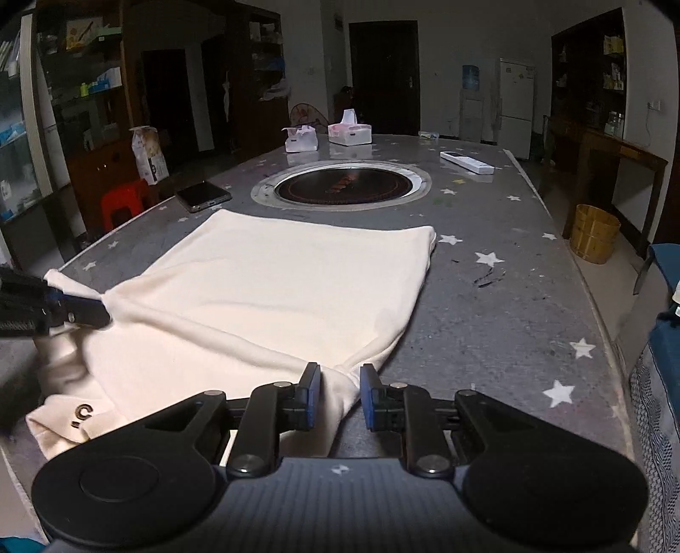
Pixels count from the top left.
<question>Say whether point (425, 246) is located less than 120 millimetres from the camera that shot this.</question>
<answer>No.</answer>
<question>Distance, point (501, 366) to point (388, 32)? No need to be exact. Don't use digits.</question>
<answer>Five thousand two hundred forty-six millimetres.</answer>
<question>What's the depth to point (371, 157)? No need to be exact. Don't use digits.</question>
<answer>Six hundred ninety-one millimetres.</answer>
